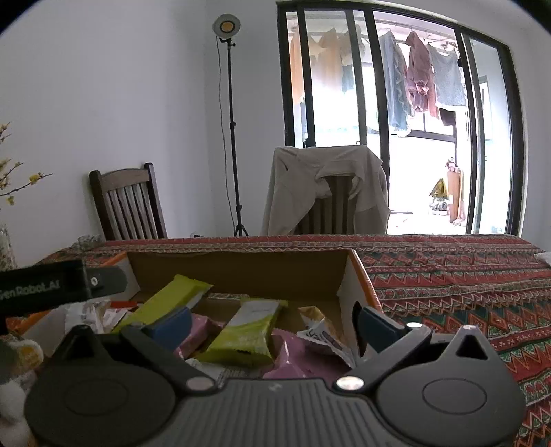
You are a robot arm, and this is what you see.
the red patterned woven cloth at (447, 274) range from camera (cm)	36.1
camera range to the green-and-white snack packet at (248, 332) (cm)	20.7
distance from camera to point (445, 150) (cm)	299.0
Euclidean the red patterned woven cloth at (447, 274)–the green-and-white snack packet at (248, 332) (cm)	35.0
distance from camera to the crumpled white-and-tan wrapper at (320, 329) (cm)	19.3
